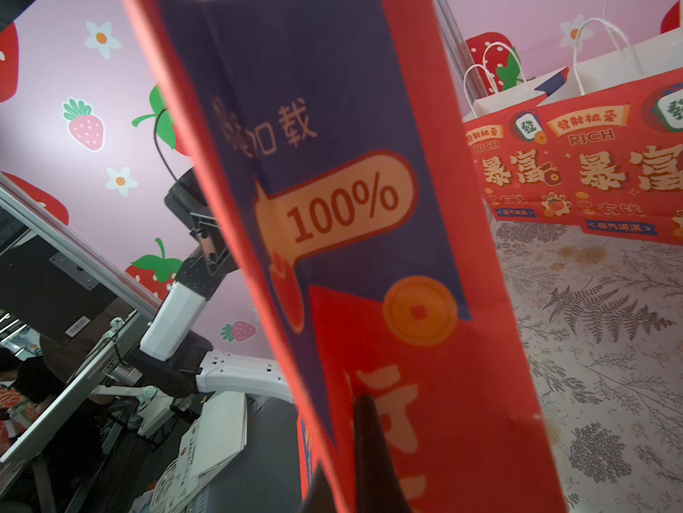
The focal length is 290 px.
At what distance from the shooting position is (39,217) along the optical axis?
650 millimetres

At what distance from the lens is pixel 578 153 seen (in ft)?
1.471

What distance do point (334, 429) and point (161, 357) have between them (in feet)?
1.740

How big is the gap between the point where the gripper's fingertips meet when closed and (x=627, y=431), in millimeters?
445

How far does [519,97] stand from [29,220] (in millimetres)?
1050

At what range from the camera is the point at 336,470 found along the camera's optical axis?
0.065 meters

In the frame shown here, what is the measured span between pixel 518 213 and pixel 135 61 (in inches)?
36.17

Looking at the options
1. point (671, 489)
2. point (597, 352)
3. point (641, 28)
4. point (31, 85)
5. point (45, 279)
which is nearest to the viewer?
point (671, 489)

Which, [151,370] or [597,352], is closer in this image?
[597,352]

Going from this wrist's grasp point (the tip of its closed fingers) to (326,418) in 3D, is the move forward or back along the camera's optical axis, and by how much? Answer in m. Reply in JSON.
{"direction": "back", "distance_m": 0.023}

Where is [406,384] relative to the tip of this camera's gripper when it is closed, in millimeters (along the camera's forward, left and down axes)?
(6, -19, -7)

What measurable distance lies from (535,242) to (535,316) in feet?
0.621

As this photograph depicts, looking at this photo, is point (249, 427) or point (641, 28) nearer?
point (641, 28)

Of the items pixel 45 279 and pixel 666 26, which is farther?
pixel 45 279

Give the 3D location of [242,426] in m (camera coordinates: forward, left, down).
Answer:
(0.808, 0.271, 0.434)

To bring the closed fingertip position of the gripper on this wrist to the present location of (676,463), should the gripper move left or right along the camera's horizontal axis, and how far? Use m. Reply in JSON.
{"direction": "right", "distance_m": 0.356}

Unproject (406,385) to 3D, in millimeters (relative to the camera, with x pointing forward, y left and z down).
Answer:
(102, -23, 43)

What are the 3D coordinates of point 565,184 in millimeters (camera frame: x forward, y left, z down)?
(515, -417, -124)

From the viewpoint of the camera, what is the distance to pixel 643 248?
0.463 meters

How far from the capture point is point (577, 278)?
0.501 meters

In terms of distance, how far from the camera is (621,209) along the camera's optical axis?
0.459 meters

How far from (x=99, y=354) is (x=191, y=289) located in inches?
21.14

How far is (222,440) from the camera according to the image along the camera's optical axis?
796mm

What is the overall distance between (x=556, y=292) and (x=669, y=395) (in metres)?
0.202

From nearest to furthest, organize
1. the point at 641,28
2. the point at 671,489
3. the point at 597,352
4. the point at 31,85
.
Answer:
the point at 671,489 → the point at 597,352 → the point at 641,28 → the point at 31,85

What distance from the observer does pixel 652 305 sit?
40.3 cm

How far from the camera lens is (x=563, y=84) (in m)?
0.447
